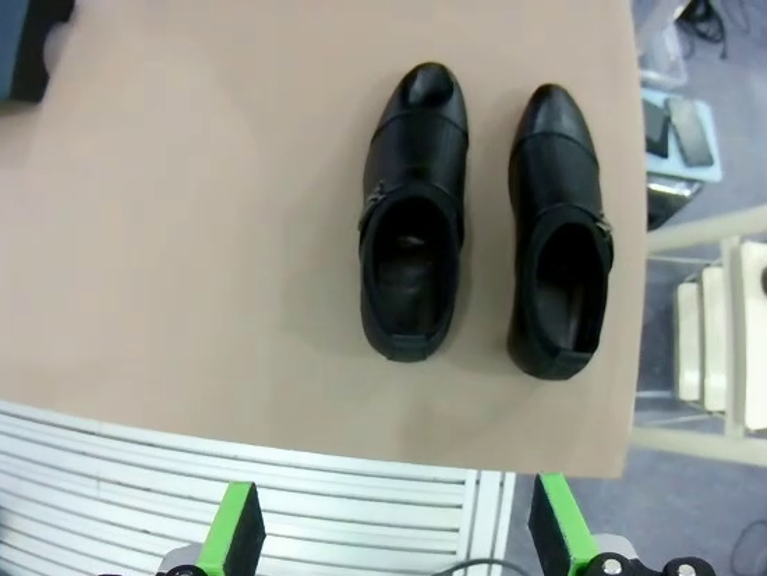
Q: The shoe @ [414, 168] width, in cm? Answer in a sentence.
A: The real-world width of the shoe @ [414, 168] is close to 7.4 cm.
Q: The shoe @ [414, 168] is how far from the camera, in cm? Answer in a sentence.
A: The range from the camera to the shoe @ [414, 168] is 37.1 cm.
